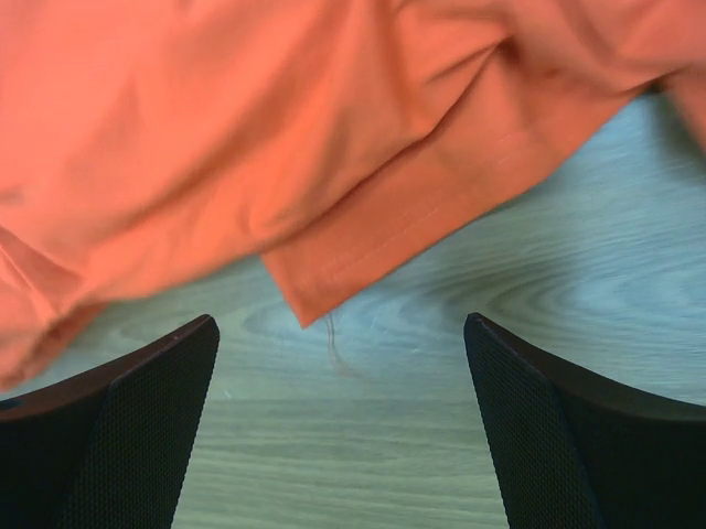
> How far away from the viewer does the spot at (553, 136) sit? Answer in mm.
around 160 millimetres
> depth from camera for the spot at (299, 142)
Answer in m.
around 0.184 metres
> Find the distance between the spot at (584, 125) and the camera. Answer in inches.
around 6.2 inches
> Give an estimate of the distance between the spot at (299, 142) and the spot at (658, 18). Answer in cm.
around 13.4 centimetres
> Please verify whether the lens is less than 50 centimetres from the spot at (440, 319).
yep
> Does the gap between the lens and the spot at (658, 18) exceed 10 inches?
nope
